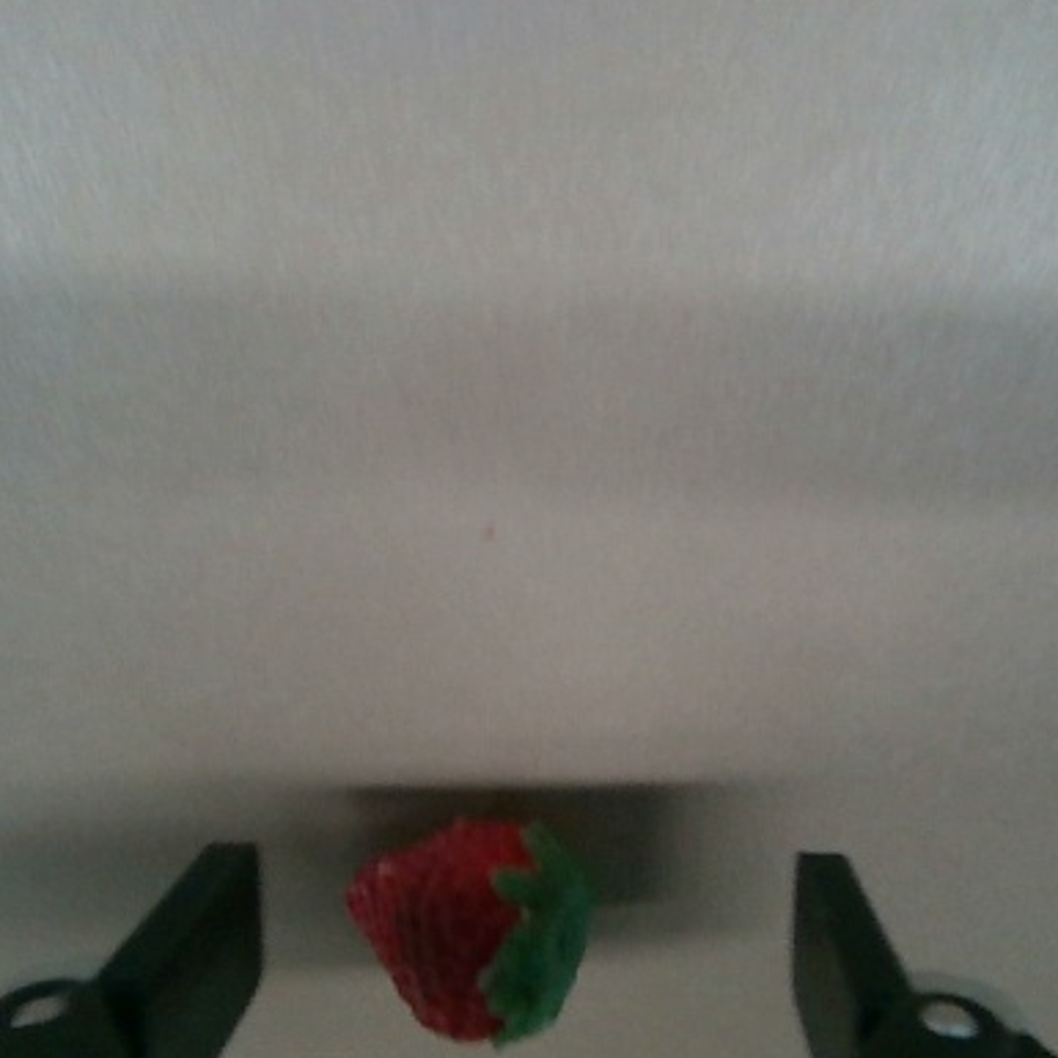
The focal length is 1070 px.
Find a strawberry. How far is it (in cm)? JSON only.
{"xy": [471, 916], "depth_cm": 14.6}
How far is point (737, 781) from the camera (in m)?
0.170
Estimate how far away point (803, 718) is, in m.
0.168
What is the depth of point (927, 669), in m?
0.168
